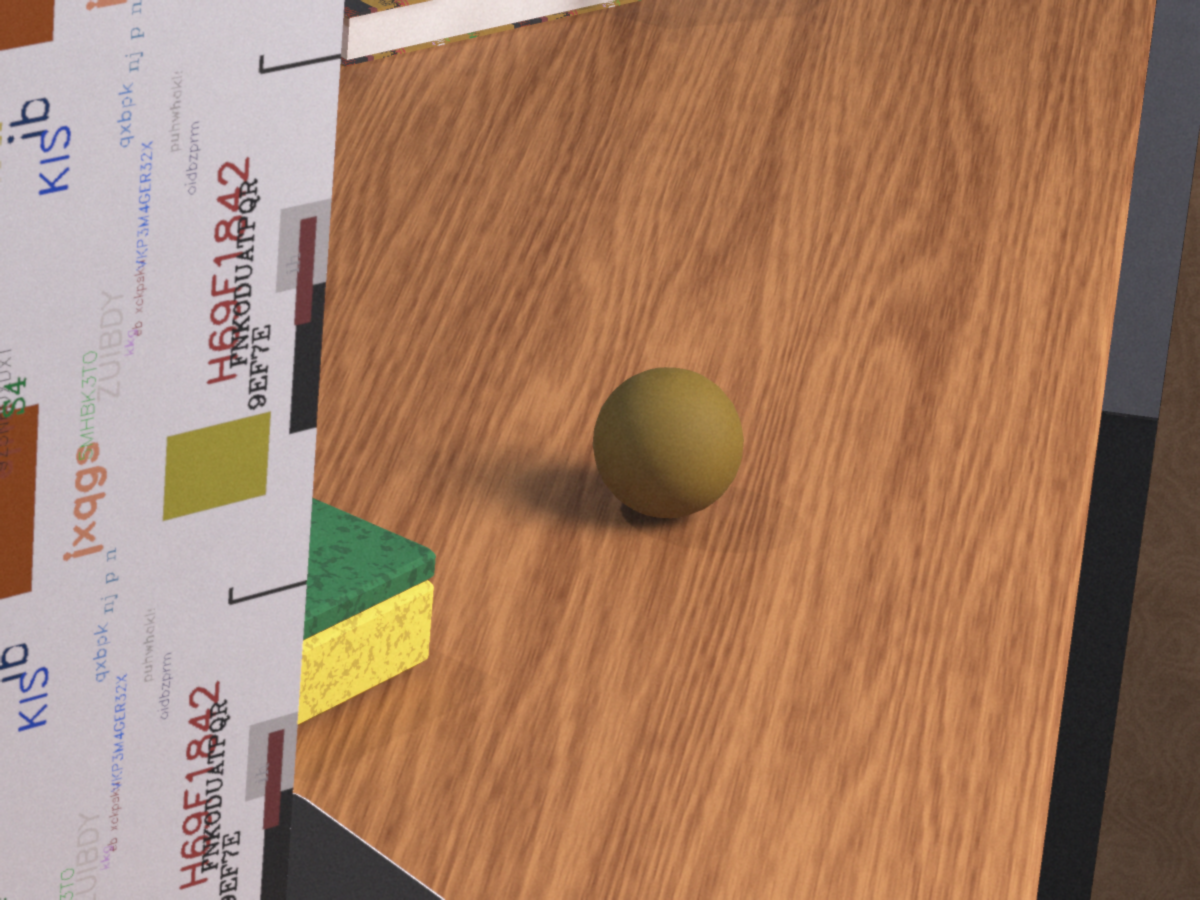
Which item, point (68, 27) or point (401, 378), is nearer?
point (68, 27)

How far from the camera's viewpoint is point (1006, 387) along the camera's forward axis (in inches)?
46.53

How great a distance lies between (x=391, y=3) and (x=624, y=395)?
0.267m

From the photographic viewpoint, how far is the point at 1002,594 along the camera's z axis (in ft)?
3.564

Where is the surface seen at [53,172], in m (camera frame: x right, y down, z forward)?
(-0.073, -0.037, 0.686)

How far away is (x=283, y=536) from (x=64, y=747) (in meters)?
0.044

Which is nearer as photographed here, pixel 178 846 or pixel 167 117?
pixel 167 117

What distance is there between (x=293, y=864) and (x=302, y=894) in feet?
0.035

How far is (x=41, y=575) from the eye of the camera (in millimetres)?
712

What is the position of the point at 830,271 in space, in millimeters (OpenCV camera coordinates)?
(55, -43, 1234)

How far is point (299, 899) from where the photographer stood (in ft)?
3.062

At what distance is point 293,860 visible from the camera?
946 mm

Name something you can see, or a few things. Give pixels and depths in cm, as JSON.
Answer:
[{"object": "ball", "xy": [668, 442], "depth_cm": 108.6}]

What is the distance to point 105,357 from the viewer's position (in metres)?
0.704

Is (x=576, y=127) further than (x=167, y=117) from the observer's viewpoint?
Yes

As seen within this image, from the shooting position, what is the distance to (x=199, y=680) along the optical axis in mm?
738

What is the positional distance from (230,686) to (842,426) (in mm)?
428

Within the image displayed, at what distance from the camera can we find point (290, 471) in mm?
734
